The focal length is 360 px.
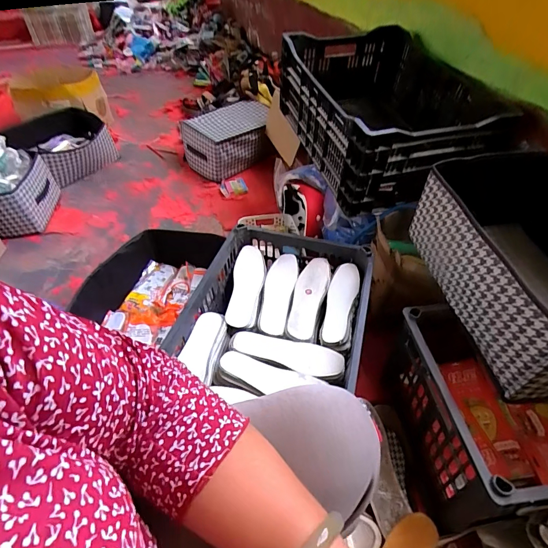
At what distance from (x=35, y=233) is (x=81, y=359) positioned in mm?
1392

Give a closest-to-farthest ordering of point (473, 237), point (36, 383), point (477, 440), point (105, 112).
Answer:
1. point (36, 383)
2. point (473, 237)
3. point (477, 440)
4. point (105, 112)

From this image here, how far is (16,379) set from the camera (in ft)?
0.631

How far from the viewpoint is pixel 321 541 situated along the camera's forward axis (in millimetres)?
262

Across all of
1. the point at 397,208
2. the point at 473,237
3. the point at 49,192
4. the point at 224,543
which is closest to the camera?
the point at 224,543

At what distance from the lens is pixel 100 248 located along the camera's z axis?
1.320m

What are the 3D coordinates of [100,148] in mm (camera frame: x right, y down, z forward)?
(-850, -613, 1764)

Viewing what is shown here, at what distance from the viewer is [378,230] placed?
890 mm

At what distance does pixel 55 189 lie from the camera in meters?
1.570

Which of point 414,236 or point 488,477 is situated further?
point 414,236

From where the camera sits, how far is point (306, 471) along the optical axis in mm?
355

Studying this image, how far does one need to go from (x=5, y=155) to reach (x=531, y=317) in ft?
5.806

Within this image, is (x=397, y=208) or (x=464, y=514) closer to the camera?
(x=464, y=514)

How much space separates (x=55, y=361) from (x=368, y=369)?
0.781m

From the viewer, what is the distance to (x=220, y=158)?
156.4 centimetres

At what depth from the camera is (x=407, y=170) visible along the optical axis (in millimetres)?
849

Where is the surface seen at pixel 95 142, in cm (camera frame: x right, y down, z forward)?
(-85.7, -63.2, 173.1)

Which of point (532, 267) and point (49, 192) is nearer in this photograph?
point (532, 267)

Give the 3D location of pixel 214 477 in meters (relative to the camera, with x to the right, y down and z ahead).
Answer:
(-0.046, 0.158, 0.280)

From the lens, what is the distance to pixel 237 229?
0.869 metres

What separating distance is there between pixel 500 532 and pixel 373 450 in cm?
50.5

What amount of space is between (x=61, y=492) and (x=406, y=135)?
81.4cm

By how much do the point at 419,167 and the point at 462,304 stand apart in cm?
36.5
